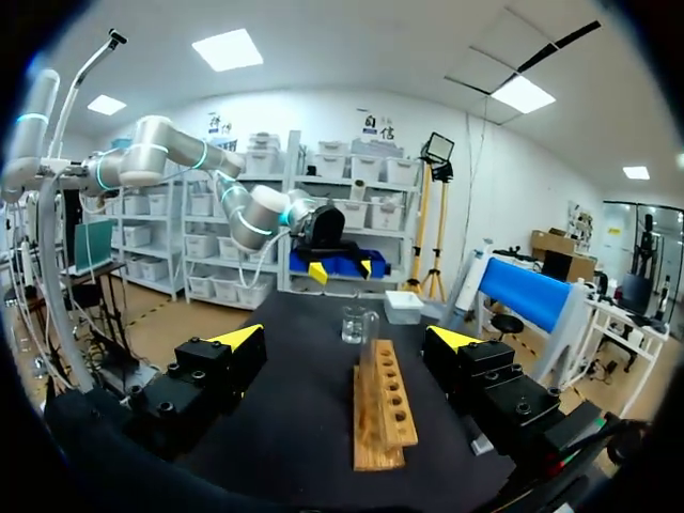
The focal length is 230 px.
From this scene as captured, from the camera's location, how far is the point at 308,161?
2.347 m

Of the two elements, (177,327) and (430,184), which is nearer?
(177,327)

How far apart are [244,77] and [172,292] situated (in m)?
2.633

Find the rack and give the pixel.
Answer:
(382,410)

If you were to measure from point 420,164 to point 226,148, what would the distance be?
7.391 ft

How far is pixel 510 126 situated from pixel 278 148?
10.114 feet

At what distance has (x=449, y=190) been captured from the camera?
2424 millimetres

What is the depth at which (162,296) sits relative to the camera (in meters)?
2.036

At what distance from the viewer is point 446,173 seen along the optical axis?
1911 millimetres

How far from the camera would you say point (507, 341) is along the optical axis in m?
1.788

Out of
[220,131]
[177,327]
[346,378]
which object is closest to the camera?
[346,378]

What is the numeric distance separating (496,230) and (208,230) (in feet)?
12.085

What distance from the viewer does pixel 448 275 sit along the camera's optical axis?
101.50 inches

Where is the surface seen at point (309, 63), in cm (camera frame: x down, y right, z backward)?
(-191.2, -38.1, -170.3)

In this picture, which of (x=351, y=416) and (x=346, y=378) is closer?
(x=351, y=416)

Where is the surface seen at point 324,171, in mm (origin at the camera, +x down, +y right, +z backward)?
(-717, -202, -1965)

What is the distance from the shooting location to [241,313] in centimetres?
208.2

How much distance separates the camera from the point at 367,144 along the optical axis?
2336 millimetres
